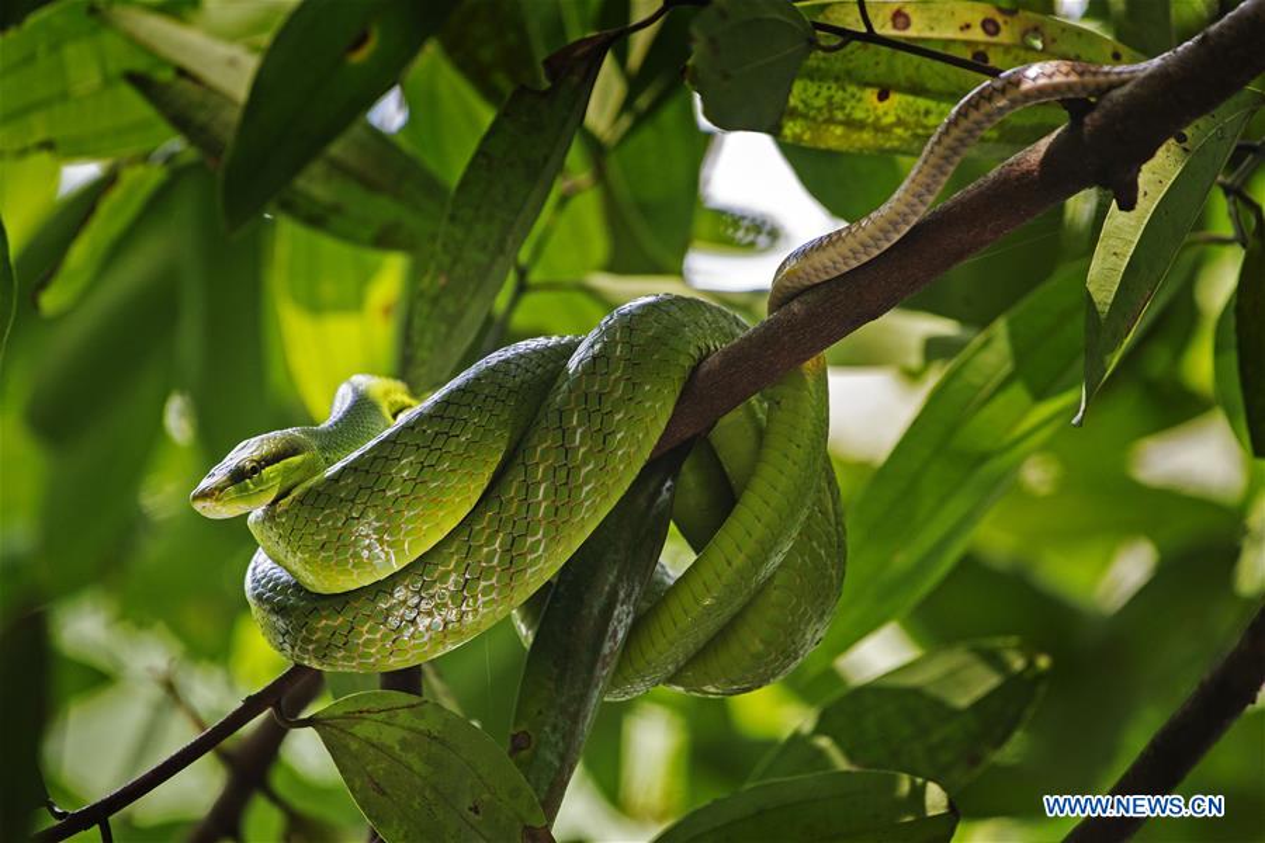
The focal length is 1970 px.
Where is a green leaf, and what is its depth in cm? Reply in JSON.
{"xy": [957, 460], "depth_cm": 78.8}
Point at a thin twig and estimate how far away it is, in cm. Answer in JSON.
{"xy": [900, 47], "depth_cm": 64.0}
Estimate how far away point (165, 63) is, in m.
0.851
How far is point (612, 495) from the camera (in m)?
0.652
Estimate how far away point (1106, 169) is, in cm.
55.7
